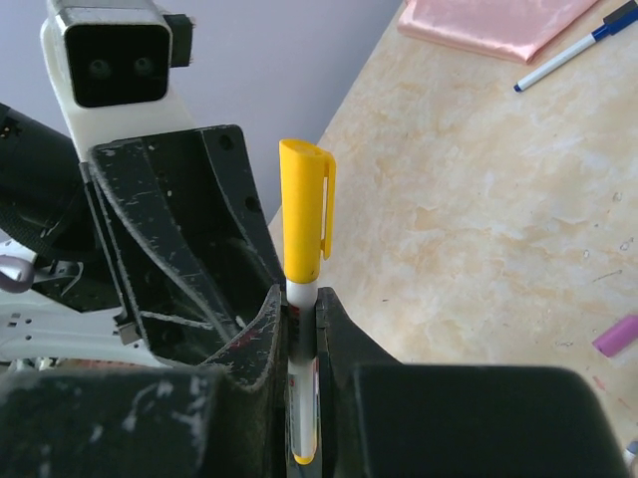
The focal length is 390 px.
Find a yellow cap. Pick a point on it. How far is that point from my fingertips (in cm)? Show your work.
Where the fingertips would meet: pixel (309, 295), depth ≈ 14.9 cm
Yellow cap: pixel (309, 164), depth ≈ 9.8 cm
Ahead = object depth - fingertip depth = 9.8 - 14.9 = -5.1 cm
Right of the fingertips ≈ 0.1 cm
Down from the fingertips ≈ -4.0 cm
Distance = sqrt(ahead^2 + right^2 + down^2) = sqrt((-5.1)^2 + 0.1^2 + (-4.0)^2) = 6.5 cm
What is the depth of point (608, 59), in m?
0.326
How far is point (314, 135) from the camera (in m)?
0.749
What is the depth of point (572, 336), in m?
0.277
